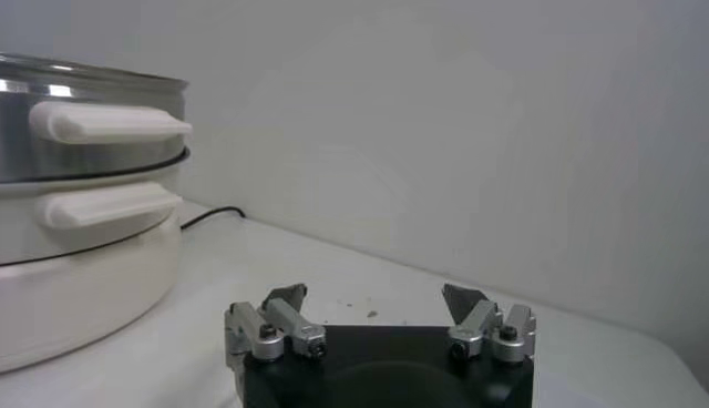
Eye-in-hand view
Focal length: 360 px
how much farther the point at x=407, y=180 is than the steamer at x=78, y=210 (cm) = 28.8
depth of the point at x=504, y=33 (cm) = 43.5
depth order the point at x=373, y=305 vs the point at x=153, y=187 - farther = point at x=373, y=305
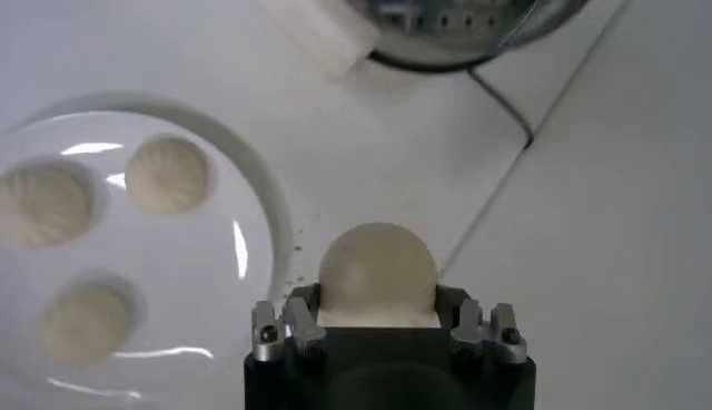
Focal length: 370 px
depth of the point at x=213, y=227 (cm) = 45.1
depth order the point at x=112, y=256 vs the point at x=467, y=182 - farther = point at x=467, y=182
